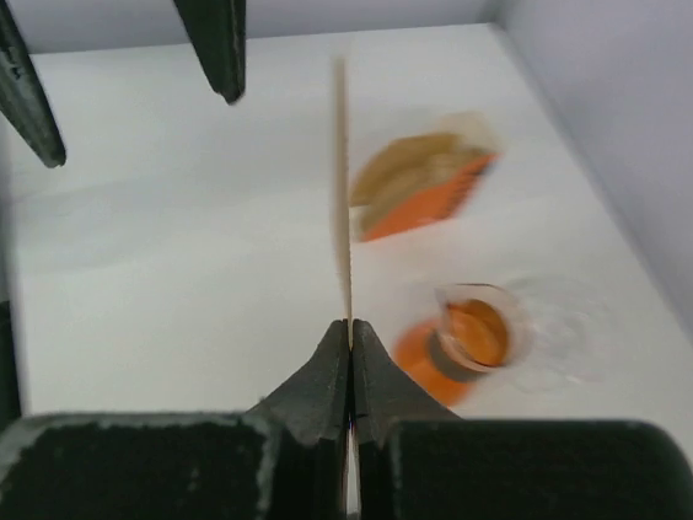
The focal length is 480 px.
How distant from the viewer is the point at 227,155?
566mm

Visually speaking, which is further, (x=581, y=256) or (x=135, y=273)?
(x=581, y=256)

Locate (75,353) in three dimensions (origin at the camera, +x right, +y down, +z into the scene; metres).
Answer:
(-0.246, 0.085, 0.435)

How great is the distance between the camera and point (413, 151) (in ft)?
1.619

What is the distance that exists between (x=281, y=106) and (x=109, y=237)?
26.5 cm

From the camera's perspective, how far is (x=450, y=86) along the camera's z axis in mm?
691

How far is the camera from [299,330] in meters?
0.484

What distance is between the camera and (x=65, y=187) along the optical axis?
1.672ft

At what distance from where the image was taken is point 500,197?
0.614m

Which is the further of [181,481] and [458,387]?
[458,387]

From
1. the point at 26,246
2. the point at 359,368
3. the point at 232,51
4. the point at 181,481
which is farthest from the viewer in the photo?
the point at 26,246

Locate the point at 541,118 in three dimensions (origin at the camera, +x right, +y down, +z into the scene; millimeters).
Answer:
(283, -205, 697)

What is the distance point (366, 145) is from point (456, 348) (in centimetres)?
32.2

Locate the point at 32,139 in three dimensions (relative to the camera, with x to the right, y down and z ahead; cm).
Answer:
(-8.5, -3.3, 13.1)

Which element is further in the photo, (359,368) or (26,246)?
(26,246)

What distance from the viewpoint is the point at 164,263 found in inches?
19.32

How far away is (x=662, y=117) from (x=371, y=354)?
623mm

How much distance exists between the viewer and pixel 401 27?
0.765 metres

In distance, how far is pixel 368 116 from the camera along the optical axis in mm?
635

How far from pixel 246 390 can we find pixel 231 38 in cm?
35.5

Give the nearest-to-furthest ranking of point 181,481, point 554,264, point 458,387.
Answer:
point 181,481 → point 458,387 → point 554,264

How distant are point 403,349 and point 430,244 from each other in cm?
14.3

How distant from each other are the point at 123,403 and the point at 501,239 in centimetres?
44.6
